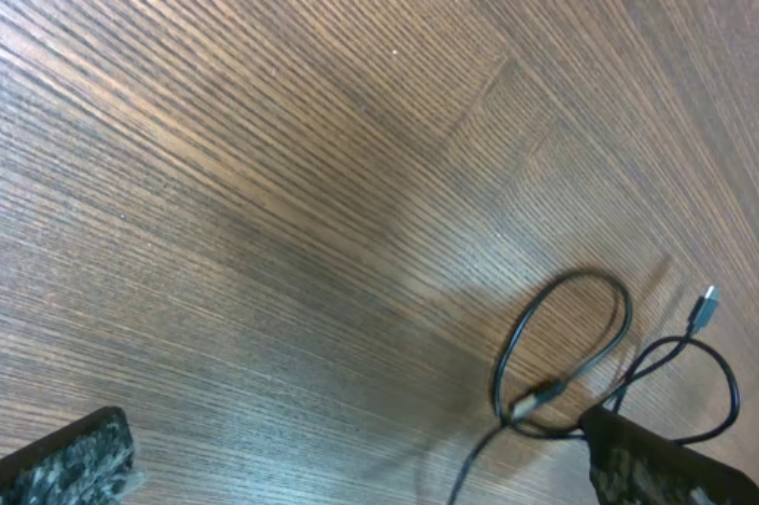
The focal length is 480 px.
Input: Would the hand remain short of the small plug at x=702, y=310 following a 17 inches forward move along its axis?
Output: No.
Input: How much left-right adjustment before the fingers are lined up with the small plug at x=702, y=310? Roughly is fine.
Output: 8 inches right.
